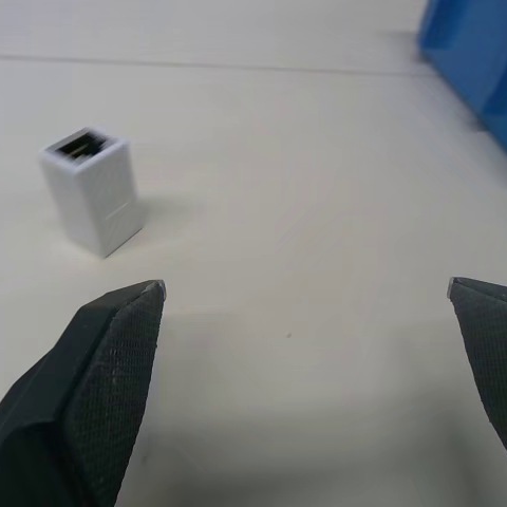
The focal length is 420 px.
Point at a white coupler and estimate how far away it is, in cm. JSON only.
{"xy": [93, 191], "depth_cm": 12.8}
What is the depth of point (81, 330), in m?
0.070
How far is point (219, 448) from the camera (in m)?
0.098
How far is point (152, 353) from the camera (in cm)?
9.0
